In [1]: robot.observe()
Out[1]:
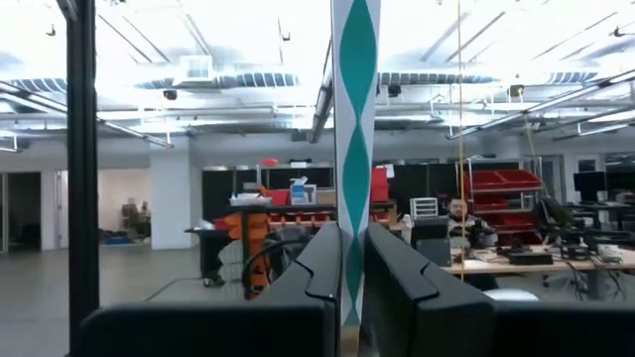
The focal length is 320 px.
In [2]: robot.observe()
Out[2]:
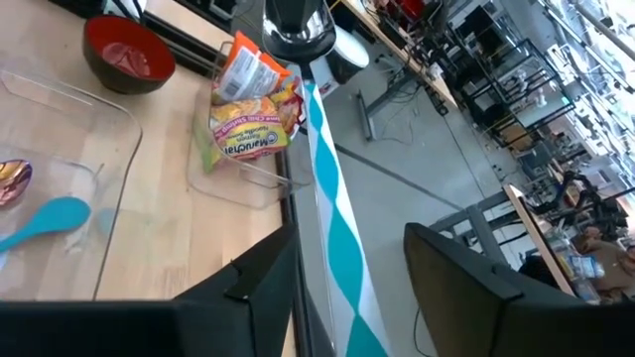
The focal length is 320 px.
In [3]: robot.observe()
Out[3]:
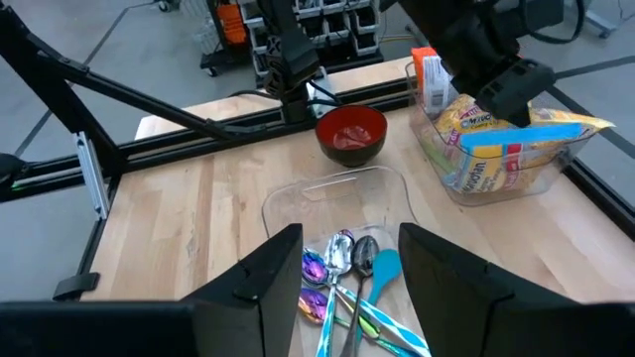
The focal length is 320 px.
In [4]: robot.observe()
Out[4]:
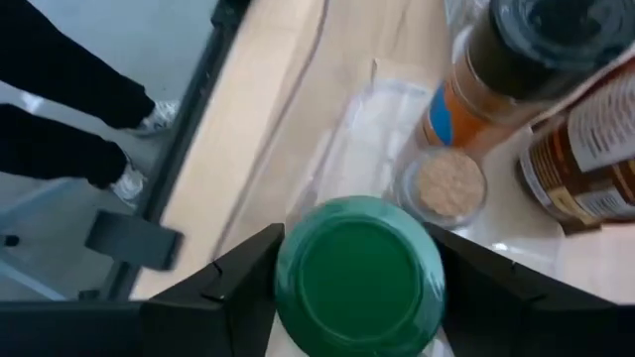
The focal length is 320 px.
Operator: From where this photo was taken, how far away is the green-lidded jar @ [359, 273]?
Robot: ~0.07 meters
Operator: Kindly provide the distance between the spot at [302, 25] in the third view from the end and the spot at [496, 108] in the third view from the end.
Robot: ~5.88 meters
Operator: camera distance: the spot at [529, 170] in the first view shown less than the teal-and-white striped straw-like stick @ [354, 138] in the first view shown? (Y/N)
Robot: N
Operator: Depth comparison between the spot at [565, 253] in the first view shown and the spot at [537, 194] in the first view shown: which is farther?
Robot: the spot at [537, 194] in the first view shown
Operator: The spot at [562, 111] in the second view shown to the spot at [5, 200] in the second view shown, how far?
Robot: ~6.01 meters
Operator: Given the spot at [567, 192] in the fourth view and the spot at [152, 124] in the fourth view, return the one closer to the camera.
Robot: the spot at [567, 192] in the fourth view
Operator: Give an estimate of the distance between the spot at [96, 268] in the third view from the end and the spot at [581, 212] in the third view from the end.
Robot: ~3.06 meters
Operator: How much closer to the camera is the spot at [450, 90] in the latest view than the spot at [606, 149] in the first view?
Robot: 4.50 meters
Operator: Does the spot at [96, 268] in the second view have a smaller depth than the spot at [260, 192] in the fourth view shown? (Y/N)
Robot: N
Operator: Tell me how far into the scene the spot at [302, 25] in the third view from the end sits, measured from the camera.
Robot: ~0.18 meters
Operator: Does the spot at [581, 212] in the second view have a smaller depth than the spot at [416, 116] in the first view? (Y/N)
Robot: Y
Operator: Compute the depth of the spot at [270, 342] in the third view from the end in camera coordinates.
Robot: ~0.07 meters
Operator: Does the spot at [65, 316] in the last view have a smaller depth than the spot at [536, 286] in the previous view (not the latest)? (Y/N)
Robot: Y
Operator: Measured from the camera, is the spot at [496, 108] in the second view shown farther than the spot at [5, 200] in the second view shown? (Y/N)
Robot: Y
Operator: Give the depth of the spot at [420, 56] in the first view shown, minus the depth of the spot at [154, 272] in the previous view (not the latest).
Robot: 3.57 meters
